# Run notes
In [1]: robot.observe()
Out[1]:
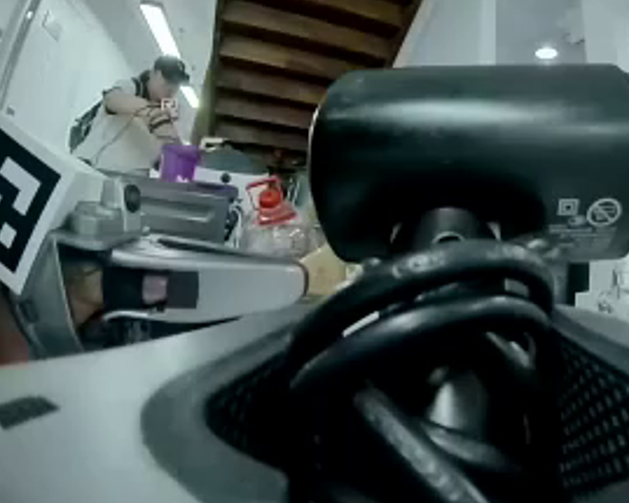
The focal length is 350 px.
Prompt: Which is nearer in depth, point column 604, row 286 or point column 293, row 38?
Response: Point column 604, row 286

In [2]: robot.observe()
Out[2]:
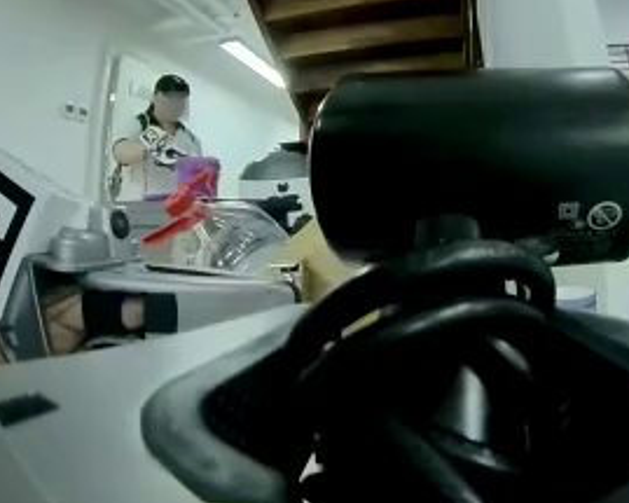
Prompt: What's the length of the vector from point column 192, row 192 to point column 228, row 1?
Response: 2.31 m

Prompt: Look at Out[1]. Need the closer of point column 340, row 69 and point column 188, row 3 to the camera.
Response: Point column 340, row 69

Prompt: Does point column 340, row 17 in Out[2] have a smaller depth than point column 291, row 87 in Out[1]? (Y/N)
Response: Y

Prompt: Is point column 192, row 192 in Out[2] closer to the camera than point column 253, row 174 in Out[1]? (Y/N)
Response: Y

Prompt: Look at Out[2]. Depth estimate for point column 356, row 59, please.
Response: 2.05 m

